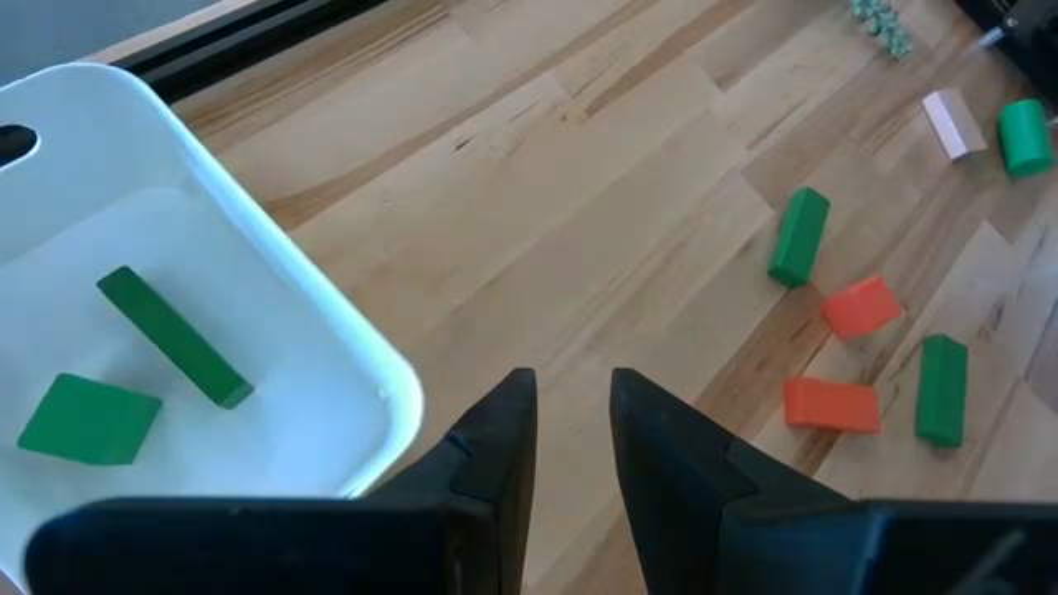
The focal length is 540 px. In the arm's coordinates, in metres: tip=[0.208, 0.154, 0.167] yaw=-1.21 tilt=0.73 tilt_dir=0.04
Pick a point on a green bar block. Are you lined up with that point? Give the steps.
Green bar block: at (129, 295)
Where the gripper would land if lowered vertically: (457, 451)
Error right in the picture ≈ -0.154 m
Error up in the picture ≈ 0.063 m
Picture right, in the arm's axes = (cos(yaw), sin(yaw)) = (cos(-1.21), sin(-1.21)) = (0.353, -0.936)
Picture up, in the arm's axes = (-sin(yaw), cos(yaw)) = (0.936, 0.353)
Move = error right × picture right + error up × picture up = -0.154 × (0.353, -0.936) + 0.063 × (0.936, 0.353) = (0.005, 0.166) m
Target = tip + move = (0.208, 0.154) + (0.005, 0.166) = (0.213, 0.320) m
Length of the move = √(0.005² + 0.166²) = 0.166 m
Lined up (within 0.02 m)? 0.166 ≥ 0.02, so no
